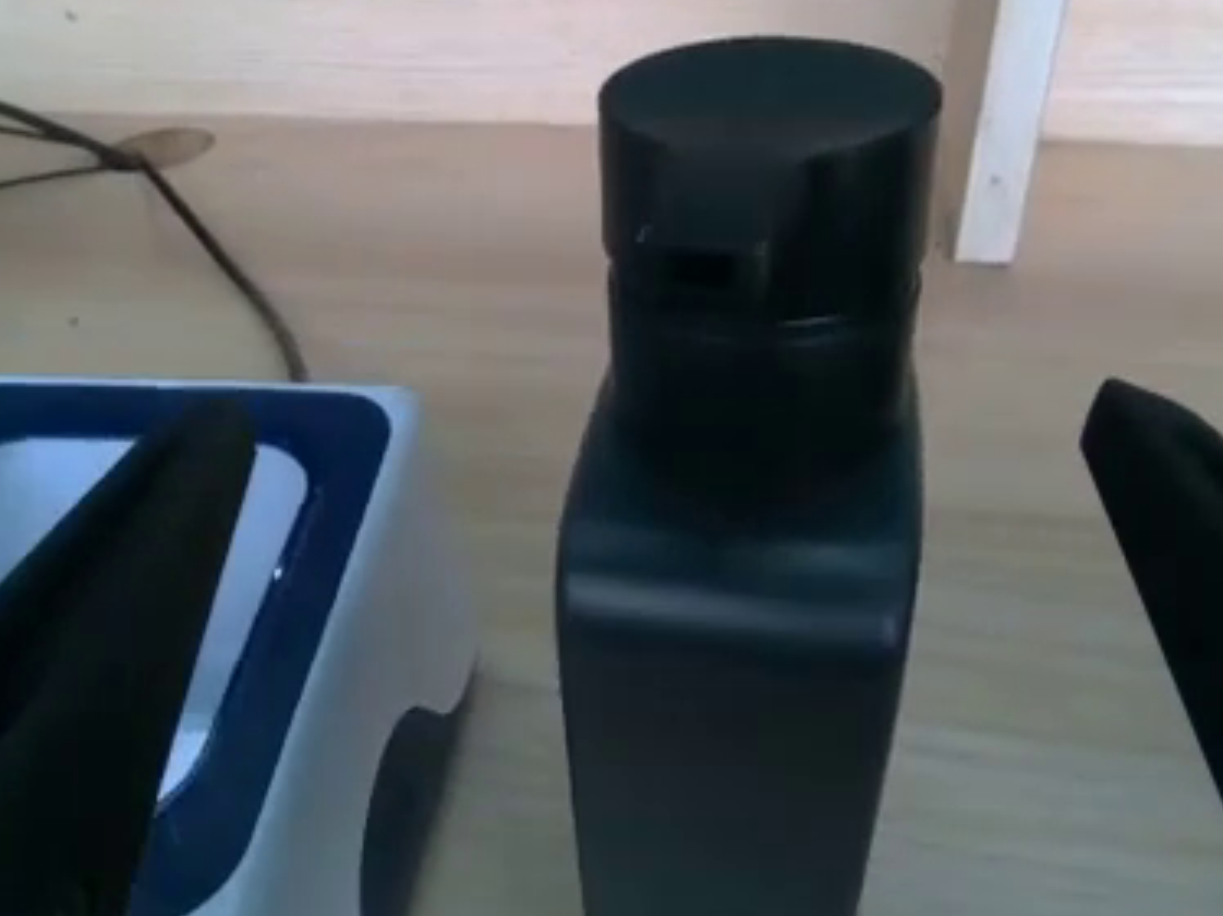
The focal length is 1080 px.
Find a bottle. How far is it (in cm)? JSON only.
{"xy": [740, 646], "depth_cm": 10.2}
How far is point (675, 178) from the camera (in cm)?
8.8
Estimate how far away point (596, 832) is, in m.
0.125
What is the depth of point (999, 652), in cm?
21.4
